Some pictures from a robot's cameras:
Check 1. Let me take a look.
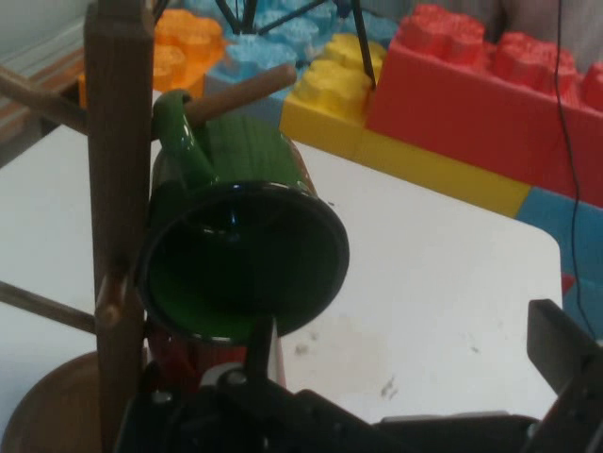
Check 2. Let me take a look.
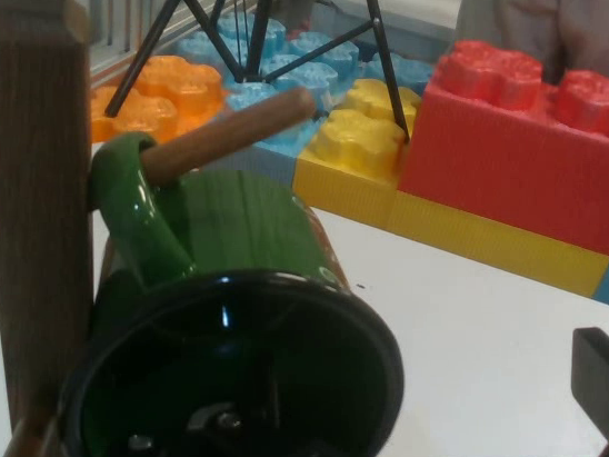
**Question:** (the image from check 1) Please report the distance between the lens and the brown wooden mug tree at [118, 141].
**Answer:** About 22.5 cm.

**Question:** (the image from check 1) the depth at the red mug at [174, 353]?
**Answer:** About 30.9 cm.

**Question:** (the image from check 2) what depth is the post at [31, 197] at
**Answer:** About 16.6 cm.

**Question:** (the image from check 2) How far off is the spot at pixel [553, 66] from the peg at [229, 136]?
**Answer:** About 99.4 cm.

